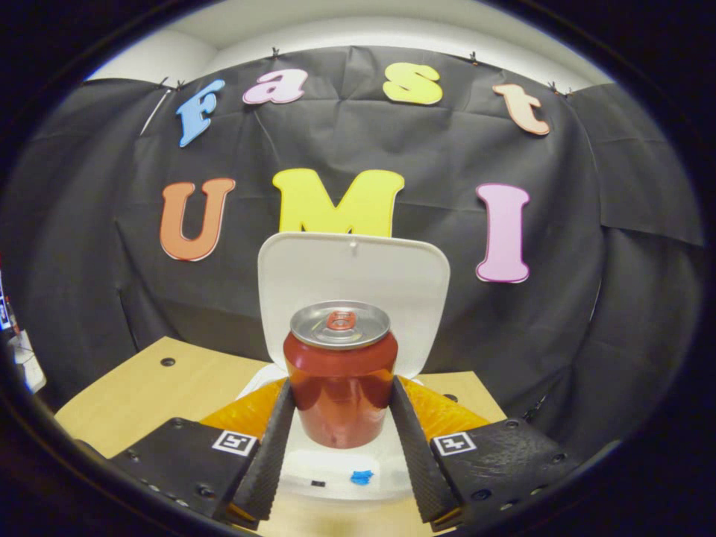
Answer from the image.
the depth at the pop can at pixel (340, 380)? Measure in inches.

Around 3.8 in

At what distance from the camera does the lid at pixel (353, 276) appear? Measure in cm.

Around 22.9 cm

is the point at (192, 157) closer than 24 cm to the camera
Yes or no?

No

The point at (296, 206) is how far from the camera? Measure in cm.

Around 60.2 cm

